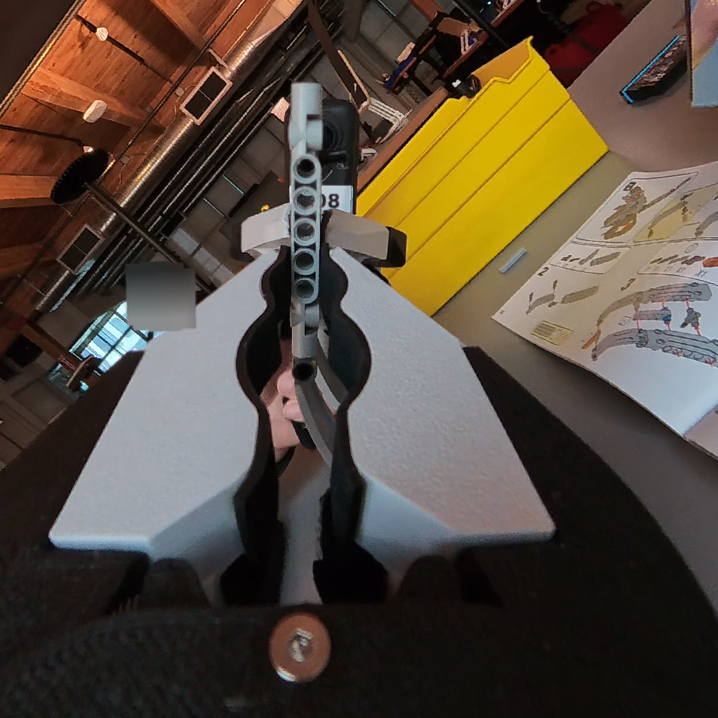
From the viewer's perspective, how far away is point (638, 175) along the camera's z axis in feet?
1.05

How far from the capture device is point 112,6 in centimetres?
423.3

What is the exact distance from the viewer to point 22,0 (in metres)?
2.20

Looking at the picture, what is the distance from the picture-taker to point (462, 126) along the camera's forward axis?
0.36 meters

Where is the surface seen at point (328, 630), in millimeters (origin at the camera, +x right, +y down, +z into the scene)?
(-4, 27, 56)

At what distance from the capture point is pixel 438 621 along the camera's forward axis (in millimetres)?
57

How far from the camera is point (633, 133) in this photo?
0.37 m

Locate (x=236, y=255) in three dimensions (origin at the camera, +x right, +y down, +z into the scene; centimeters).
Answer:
(-6.3, -5.3, 24.5)

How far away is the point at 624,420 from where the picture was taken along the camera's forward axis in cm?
20.5

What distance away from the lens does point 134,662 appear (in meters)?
0.05

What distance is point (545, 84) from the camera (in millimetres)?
355

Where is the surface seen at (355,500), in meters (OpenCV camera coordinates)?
(-0.001, 0.019, 0.074)
